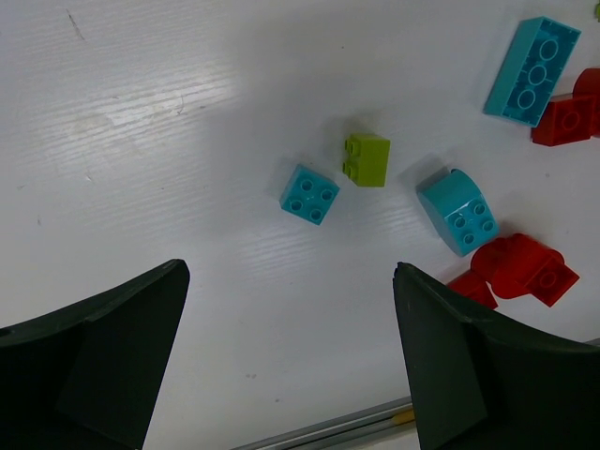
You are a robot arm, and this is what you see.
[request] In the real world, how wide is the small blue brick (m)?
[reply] About 0.034 m.
